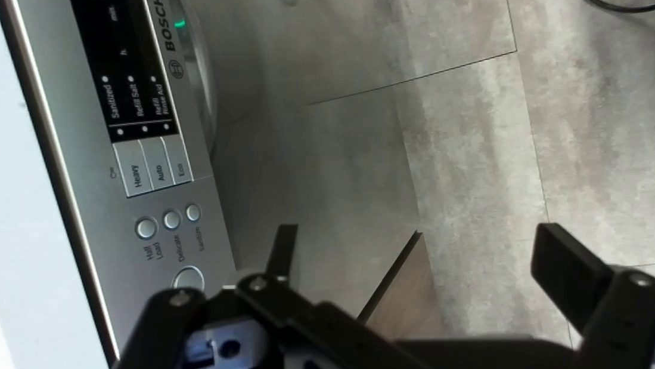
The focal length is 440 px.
[INFO] estimated 3D distance, the surface at x=541, y=354 to the surface at x=441, y=320: 36.8 inches
[INFO] estimated 3D distance, the surface at x=44, y=243 to the surface at x=436, y=156: 33.9 inches
[INFO] estimated 3D distance, the surface at x=393, y=214 to the surface at x=610, y=358: 27.7 inches
